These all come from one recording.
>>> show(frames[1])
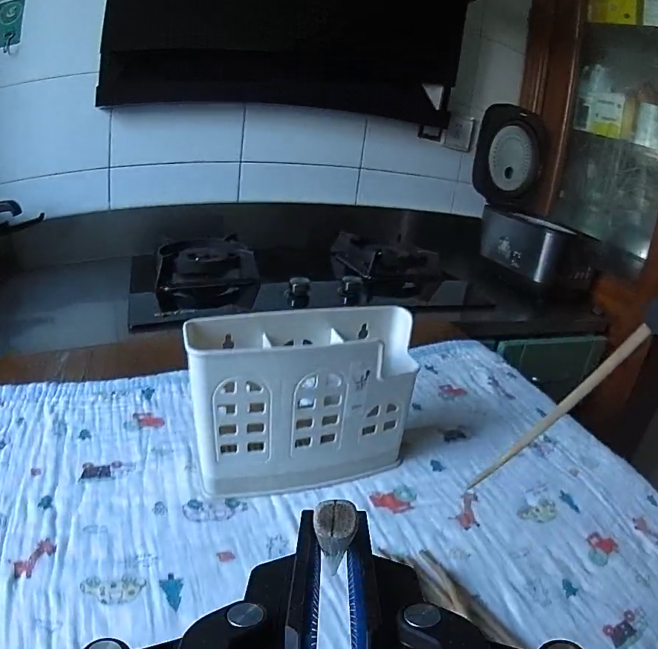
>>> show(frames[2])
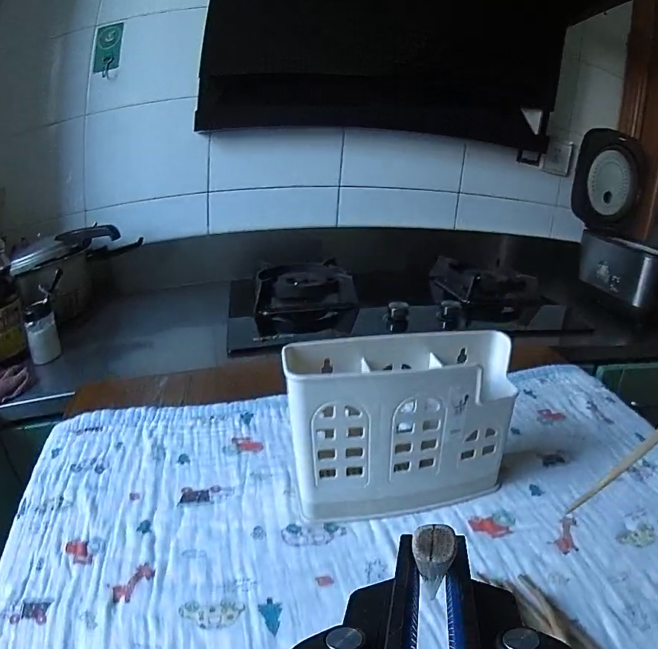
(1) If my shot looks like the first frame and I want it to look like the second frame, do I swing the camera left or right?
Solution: left
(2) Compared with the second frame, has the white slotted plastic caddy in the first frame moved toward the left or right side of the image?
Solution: left
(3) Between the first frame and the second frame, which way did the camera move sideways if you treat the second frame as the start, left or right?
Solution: right
